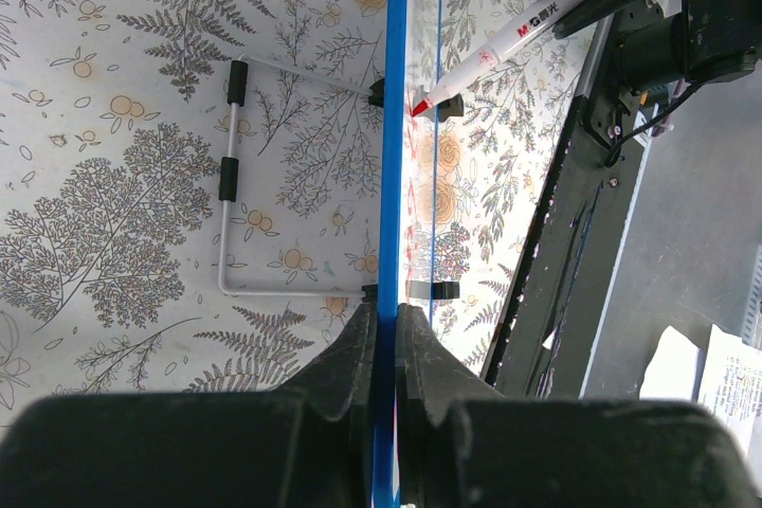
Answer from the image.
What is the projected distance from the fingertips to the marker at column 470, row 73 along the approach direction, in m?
0.073 m

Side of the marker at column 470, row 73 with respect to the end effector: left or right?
right

